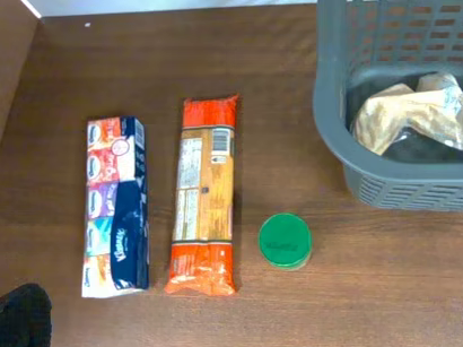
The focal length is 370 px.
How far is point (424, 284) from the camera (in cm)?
49.7
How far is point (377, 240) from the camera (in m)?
0.522
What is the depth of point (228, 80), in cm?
63.6
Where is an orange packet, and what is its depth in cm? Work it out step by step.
Pixel: (203, 210)
Endpoints: (200, 293), (203, 99)
Apparent size = √((203 − 200)² + (293 − 99)²) = 194 px
Actual size ≈ 29.7 cm
Distance from the camera = focal length × actual size / apparent size = 370 × 29.7 / 194 = 56.6 cm
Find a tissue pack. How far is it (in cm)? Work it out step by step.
Pixel: (116, 207)
Endpoints: (115, 118), (115, 295)
Apparent size = 295 − 118 = 177 px
Actual size ≈ 26.3 cm
Distance from the camera = focal length × actual size / apparent size = 370 × 26.3 / 177 = 55.0 cm
